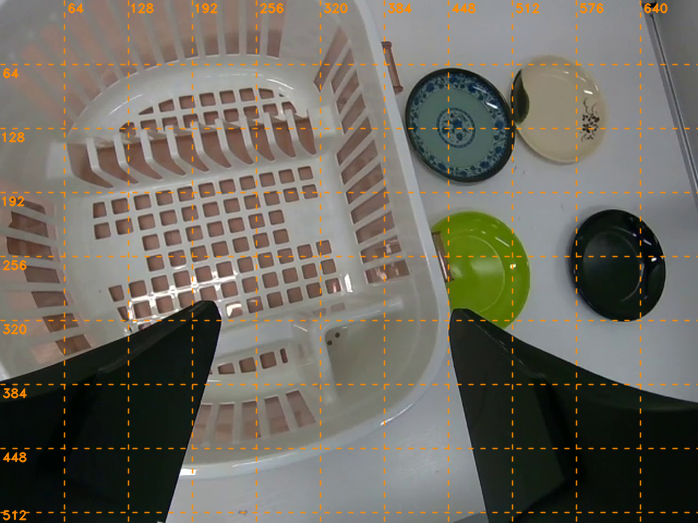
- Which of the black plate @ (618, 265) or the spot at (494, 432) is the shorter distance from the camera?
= spot at (494, 432)
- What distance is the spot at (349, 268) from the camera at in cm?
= 47.9
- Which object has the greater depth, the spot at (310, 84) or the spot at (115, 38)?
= spot at (310, 84)
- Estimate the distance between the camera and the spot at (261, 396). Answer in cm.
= 43.3
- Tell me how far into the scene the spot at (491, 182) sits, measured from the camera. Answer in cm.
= 55.2
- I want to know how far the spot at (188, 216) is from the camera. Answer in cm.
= 45.0
